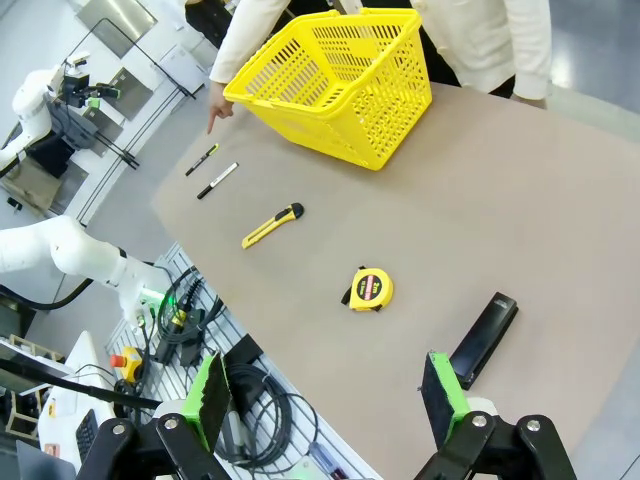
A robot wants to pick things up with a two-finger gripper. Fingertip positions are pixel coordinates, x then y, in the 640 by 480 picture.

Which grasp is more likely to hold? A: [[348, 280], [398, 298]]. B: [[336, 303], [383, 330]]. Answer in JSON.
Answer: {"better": "A", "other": "slips"}

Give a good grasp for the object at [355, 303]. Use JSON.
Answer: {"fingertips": [[350, 315], [389, 269]]}

